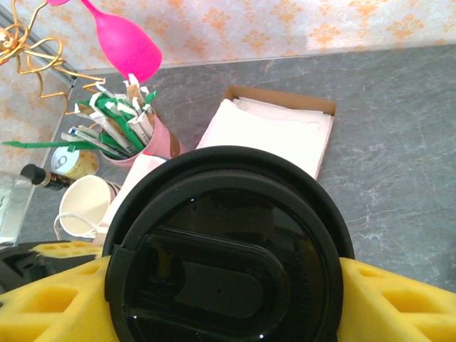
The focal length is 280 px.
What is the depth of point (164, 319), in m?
0.077
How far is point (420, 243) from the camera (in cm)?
42.1
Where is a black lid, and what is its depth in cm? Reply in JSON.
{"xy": [35, 174], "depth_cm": 55.5}
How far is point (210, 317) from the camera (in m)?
0.078
